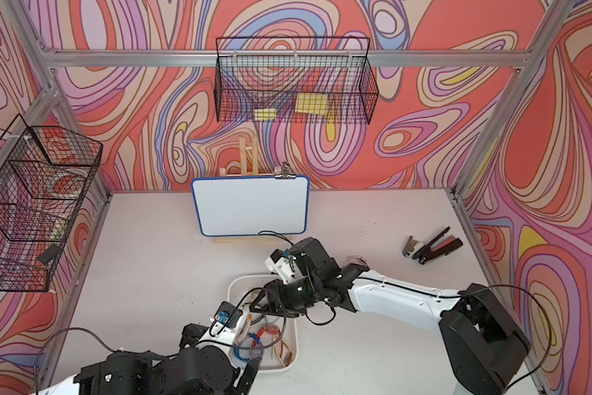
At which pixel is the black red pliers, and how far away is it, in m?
(423, 252), 1.034 m
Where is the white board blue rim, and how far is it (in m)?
(224, 206), 0.988 m
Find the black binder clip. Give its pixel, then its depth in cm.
(285, 173), 91.7 cm
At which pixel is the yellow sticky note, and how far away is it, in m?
(316, 103), 0.913 m
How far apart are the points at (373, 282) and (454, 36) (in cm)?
67.5
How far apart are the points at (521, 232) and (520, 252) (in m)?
0.055
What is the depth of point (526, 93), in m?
0.949
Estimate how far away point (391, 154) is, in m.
1.159
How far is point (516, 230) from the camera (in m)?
0.988
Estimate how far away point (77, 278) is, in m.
1.074
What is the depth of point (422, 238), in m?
1.098
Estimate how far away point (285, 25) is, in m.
0.877
